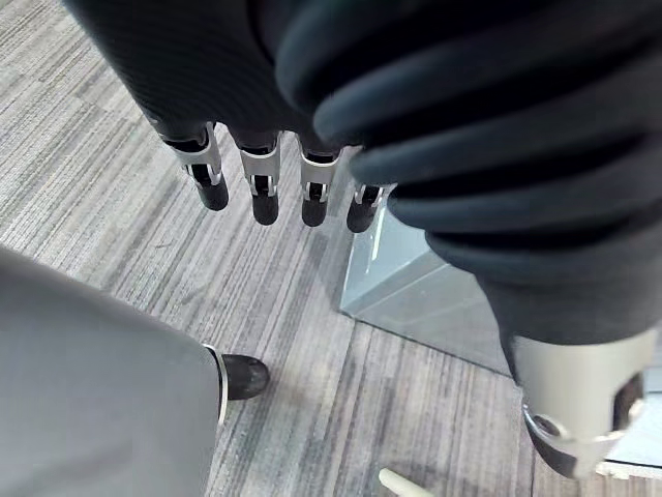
Can you tell if point (269, 148) is more than 300 millimetres away from the camera? (yes/no)
No
Has point (201, 275) got more than 1000 millimetres of space between it and the camera? (yes/no)
No
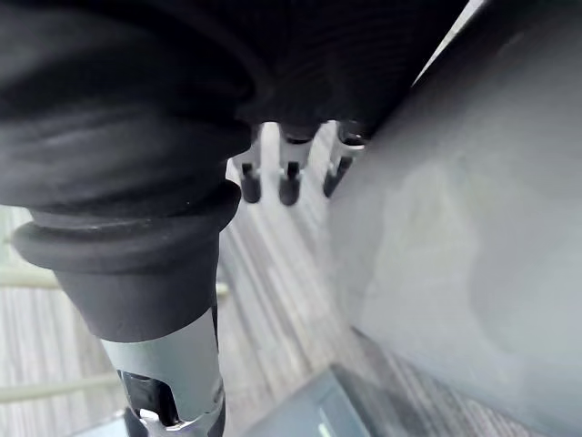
Can you tell if point (528, 247) is more than 50 millimetres away from the camera? (yes/no)
Yes
Has point (559, 218) got more than 20 millimetres of space between it and the camera? (yes/no)
Yes
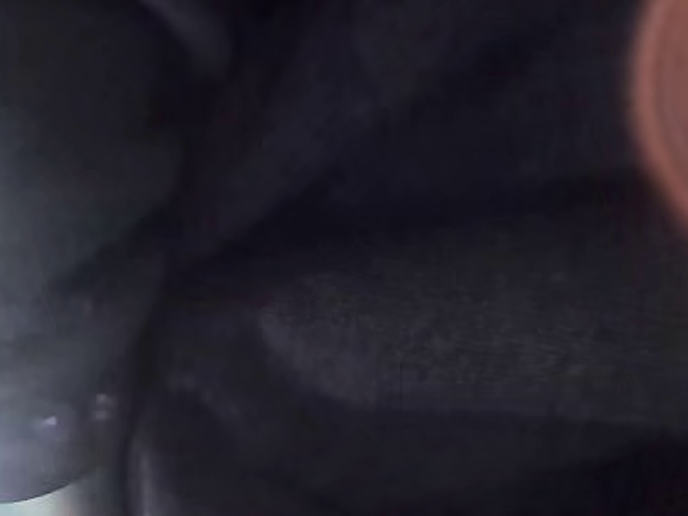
Can you tell if point (466, 11) is more than 200 millimetres away from the camera? (yes/no)
No
Has point (425, 25) got more than 100 millimetres of space between it and the camera? (yes/no)
No
